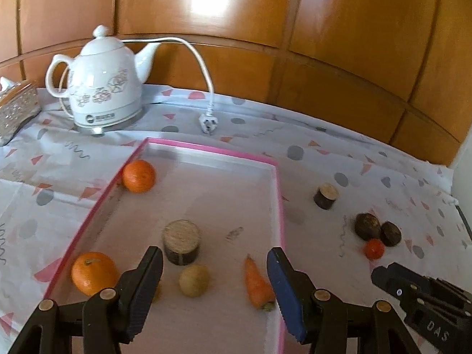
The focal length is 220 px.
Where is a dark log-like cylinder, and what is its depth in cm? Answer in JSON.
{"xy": [180, 241], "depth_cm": 18.7}
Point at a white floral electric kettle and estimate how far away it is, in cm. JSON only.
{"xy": [107, 85], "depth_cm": 30.6}
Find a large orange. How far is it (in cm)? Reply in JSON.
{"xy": [94, 272], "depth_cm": 14.7}
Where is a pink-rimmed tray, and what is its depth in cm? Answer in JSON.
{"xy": [278, 200], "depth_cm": 23.8}
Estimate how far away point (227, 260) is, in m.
0.208
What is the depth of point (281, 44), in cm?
38.0
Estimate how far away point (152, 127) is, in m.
0.375
